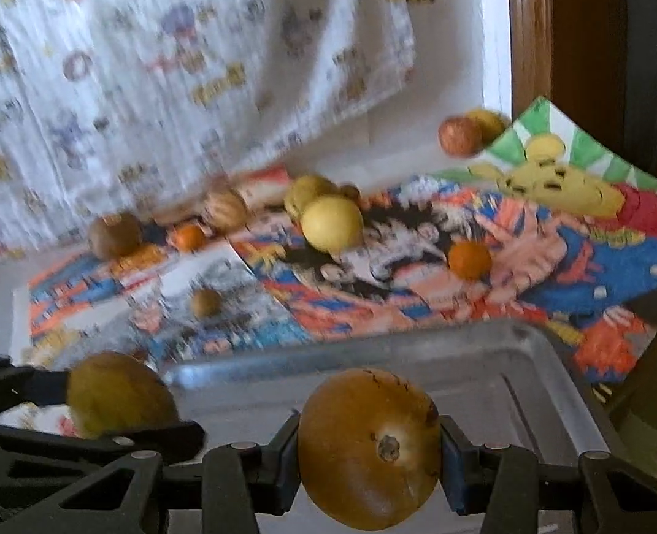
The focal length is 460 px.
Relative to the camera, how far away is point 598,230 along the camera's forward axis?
1.168 feet

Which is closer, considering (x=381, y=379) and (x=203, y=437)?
(x=381, y=379)

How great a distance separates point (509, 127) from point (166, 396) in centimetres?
66.6

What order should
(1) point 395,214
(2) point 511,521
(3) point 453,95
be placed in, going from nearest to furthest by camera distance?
(2) point 511,521 < (1) point 395,214 < (3) point 453,95

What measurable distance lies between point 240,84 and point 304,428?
490mm

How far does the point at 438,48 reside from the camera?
2.114ft

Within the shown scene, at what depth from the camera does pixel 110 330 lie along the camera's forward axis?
0.395m

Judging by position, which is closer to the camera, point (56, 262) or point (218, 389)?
point (218, 389)

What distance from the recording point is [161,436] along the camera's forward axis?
0.575 feet

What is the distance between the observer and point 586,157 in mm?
559

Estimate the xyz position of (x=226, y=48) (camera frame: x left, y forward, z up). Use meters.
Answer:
(0.124, 0.491, 0.259)

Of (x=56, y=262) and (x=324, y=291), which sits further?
(x=56, y=262)

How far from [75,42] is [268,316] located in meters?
0.380

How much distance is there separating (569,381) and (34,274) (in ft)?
1.993

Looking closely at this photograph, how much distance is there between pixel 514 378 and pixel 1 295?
605 millimetres

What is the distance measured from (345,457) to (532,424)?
0.183m

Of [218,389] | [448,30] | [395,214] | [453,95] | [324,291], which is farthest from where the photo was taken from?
[453,95]

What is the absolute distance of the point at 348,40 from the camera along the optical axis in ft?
1.795

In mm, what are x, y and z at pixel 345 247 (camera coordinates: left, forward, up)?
(-16, 445, 18)

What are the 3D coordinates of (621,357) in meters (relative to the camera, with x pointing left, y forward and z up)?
(-0.201, 0.267, -0.059)

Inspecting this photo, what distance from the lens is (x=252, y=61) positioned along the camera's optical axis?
511mm

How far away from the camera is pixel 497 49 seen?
2.116ft

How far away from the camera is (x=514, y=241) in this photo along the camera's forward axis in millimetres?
410
